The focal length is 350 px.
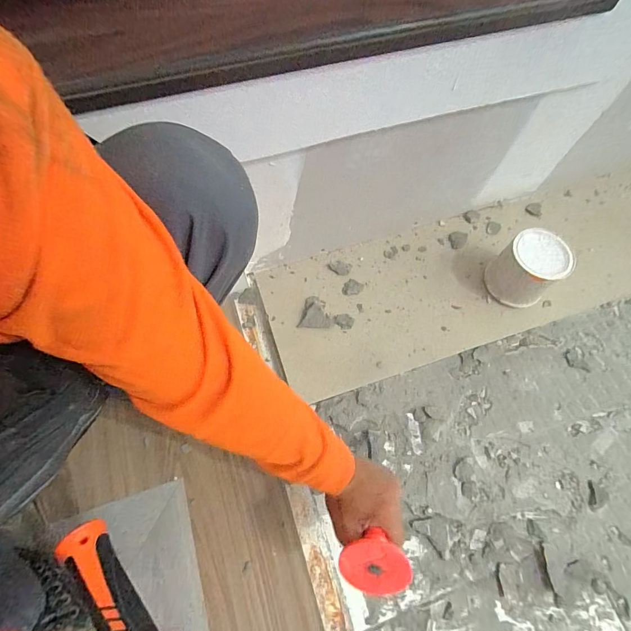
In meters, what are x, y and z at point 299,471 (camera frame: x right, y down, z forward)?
(-0.018, 0.179, 0.407)

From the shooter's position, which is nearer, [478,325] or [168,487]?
[168,487]

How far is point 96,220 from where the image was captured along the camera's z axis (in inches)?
7.02

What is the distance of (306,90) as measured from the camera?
1.293 feet

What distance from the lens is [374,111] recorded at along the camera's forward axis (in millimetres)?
452

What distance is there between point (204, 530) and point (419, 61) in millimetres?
701

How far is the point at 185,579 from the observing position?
20.36 inches

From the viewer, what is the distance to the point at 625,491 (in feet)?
1.90

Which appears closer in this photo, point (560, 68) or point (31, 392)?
point (31, 392)

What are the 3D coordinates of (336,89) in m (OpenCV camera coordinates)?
(0.024, -0.258, 0.404)

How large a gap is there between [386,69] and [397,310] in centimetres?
40.0

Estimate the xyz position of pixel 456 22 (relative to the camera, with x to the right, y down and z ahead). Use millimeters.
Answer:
(152, -315, 381)

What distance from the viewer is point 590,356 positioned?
671mm

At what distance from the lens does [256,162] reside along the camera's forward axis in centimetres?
47.0

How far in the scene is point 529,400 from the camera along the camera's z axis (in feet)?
2.09

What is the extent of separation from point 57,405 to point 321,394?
1.377 feet

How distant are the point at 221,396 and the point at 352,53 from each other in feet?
1.22

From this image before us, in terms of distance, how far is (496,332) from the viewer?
67.9 cm

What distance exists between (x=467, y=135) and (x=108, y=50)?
49.2cm

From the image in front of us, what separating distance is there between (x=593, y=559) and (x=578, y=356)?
1.087 feet

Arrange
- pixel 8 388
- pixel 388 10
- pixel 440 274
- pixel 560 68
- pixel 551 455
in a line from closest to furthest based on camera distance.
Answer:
1. pixel 8 388
2. pixel 388 10
3. pixel 560 68
4. pixel 551 455
5. pixel 440 274

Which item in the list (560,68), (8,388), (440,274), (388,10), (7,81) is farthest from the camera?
(440,274)

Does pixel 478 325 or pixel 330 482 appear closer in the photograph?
pixel 330 482
